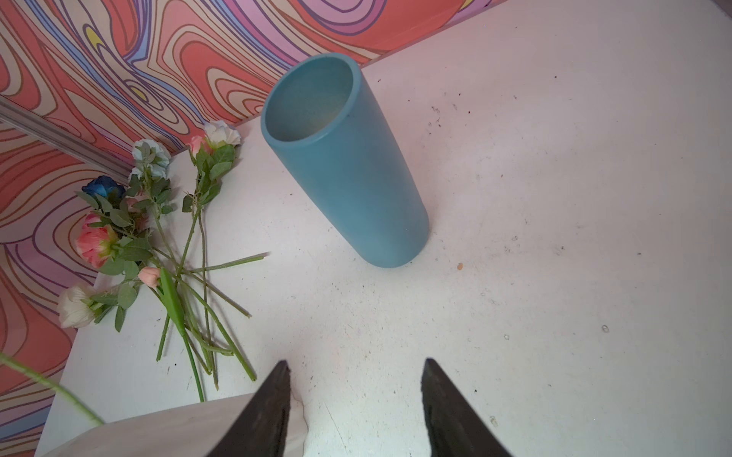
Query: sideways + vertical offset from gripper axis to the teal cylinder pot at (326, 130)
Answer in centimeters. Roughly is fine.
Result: left: 2, up: 7
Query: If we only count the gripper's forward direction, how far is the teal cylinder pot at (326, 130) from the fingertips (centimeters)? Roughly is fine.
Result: 9
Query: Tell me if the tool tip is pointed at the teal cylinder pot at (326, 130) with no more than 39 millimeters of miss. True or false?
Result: False.
